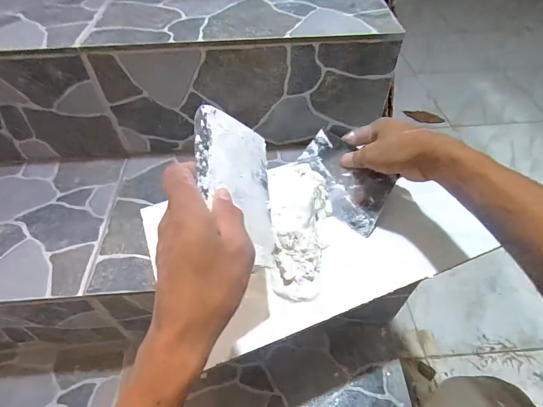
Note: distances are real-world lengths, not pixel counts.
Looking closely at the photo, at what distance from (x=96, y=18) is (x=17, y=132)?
205 mm

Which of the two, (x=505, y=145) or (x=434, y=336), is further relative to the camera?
(x=505, y=145)

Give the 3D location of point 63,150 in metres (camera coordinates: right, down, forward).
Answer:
(-0.325, -0.083, 0.529)

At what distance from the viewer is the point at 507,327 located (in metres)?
0.776

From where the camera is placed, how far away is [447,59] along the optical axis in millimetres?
1559

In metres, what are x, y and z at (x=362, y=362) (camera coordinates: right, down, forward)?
(0.130, 0.227, 0.484)

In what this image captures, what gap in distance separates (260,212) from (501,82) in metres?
1.588

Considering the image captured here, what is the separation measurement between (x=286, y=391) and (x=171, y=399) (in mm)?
311

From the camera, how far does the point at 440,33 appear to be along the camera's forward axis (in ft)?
5.106

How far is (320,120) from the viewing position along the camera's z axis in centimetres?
52.0

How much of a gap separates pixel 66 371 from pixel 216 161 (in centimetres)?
43.4

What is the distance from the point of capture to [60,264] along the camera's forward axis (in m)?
0.417

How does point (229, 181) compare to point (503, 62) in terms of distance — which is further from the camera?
point (503, 62)

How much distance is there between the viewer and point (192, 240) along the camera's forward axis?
224mm

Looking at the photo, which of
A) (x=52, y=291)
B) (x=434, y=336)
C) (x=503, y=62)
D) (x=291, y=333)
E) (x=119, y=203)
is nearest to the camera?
(x=291, y=333)

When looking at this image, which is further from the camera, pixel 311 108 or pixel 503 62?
pixel 503 62

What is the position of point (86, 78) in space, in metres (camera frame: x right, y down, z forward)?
(-0.242, -0.164, 0.443)

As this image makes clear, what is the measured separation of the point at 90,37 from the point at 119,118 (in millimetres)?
109

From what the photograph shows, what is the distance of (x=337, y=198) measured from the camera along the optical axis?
0.448m

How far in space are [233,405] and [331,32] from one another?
19.68 inches

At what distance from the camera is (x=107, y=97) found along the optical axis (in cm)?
46.1

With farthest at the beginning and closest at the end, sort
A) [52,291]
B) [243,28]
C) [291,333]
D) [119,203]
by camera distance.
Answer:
[119,203]
[243,28]
[52,291]
[291,333]

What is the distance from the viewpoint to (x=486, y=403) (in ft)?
1.120
